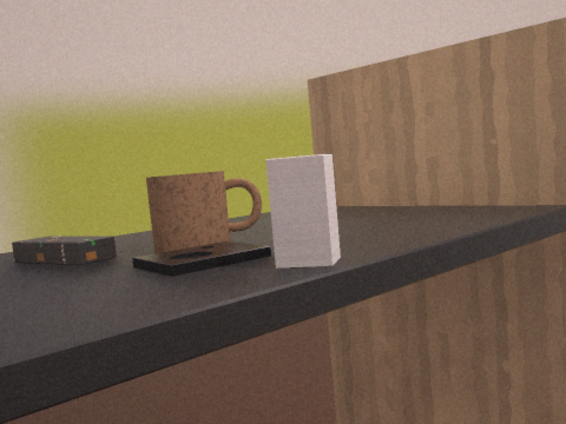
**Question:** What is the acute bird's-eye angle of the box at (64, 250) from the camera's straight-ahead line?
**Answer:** 54°

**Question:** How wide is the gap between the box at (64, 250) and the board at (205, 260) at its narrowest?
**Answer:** 0.082 m

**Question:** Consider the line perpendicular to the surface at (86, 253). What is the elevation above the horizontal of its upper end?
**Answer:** 0°

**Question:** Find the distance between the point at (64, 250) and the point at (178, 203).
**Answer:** 0.129 m

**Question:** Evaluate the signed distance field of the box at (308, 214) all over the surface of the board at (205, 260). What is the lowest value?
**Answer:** 0.037 m

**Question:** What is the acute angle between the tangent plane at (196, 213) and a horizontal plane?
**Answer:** 90°

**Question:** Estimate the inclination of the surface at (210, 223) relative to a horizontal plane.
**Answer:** 90°

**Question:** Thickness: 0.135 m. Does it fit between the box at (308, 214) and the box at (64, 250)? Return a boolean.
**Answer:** True

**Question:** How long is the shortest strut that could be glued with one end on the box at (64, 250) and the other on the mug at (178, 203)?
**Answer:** 0.040 m

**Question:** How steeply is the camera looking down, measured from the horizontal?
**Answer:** 5°

